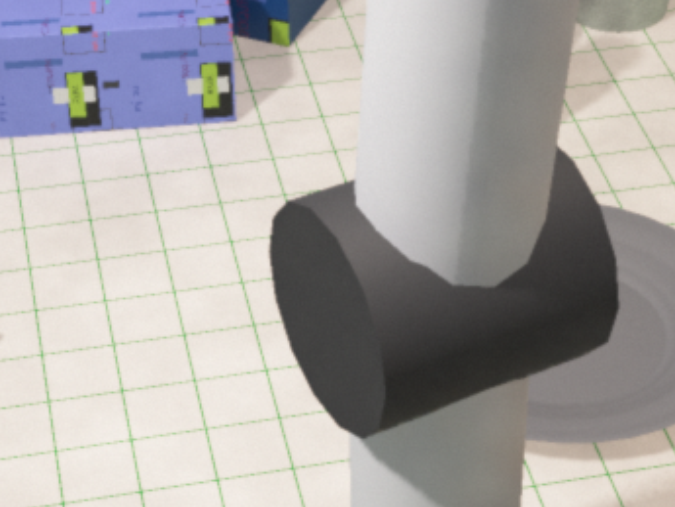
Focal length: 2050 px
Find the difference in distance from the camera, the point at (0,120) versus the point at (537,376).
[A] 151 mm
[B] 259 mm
[A]
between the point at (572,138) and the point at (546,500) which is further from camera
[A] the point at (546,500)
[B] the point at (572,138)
[B]
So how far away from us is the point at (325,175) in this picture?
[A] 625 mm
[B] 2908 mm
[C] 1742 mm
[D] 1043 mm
[D]
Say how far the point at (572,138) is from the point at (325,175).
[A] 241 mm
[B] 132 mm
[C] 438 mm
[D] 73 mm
[B]
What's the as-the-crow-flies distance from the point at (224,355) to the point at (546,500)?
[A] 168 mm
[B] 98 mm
[A]
